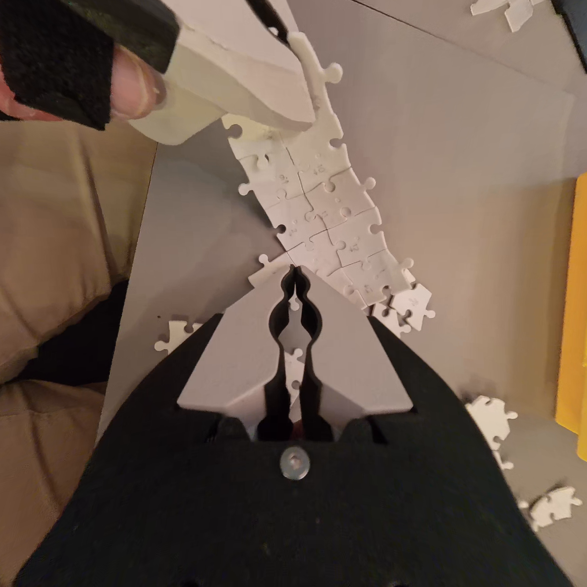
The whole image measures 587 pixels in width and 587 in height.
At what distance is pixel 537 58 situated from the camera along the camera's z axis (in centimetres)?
18.7

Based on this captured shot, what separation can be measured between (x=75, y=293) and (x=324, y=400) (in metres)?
0.260

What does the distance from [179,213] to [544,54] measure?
295 mm

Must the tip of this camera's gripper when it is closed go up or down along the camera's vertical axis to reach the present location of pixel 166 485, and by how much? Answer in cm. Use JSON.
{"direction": "down", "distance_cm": 5.1}

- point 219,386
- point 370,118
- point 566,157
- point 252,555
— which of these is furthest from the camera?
point 566,157

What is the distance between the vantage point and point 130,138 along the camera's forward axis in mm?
201

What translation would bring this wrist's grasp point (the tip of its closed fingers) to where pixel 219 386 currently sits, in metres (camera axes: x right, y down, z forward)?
(-0.021, 0.041, -0.084)

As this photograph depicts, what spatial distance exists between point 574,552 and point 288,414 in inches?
10.65

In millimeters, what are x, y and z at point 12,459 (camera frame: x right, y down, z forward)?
(-216, 127, 189)

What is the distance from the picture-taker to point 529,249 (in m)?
0.182

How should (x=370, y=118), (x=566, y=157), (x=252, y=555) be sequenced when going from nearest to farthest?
(x=252, y=555), (x=370, y=118), (x=566, y=157)

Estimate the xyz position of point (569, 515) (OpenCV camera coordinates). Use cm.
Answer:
(21.6, 17.4, 19.3)

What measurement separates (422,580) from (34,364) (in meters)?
0.374

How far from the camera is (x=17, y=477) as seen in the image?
0.607 ft

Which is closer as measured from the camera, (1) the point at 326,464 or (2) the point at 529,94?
(1) the point at 326,464

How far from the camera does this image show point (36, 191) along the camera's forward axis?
0.609ft

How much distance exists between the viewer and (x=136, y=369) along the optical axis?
0.145 m

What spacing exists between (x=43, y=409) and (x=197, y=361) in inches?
9.89

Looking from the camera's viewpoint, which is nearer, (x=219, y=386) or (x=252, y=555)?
(x=252, y=555)

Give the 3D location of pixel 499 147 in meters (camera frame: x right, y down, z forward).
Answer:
(0.146, -0.103, 0.174)

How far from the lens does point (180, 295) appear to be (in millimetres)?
147

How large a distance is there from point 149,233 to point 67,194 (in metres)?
0.116

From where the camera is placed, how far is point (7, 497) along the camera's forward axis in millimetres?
179

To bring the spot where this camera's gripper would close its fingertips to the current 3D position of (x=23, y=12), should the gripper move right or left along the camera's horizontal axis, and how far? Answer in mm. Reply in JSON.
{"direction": "left", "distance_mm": 61}

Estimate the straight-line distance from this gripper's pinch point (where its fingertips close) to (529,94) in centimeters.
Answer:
21.1

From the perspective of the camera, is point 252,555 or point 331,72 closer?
point 252,555

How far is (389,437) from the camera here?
0.058m
